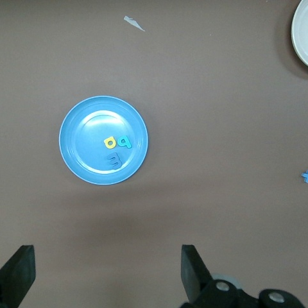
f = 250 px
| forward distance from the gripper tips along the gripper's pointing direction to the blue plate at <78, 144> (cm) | 40.9 |
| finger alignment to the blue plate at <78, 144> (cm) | left 9.5 / up 5.6 |
